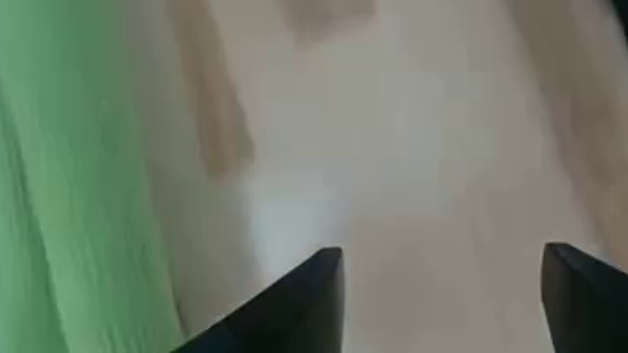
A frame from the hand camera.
Point (359, 34) — depth? In m, please. 0.154 m from the camera.
What's the z-distance of point (348, 314) from the camera? In m, please. Roughly 0.154 m.
Length of the straight line joining point (427, 264) and point (359, 34)? In m, please. Around 0.063 m, point to point.
Estimate how far from the lens point (223, 266) is. In m, please. Around 0.164 m.
For the log: distance between point (431, 190) and point (348, 314)? In m, please. Best guess: 0.039 m.
Judge whether point (514, 70) lies more than 0.2 m away from the camera. no
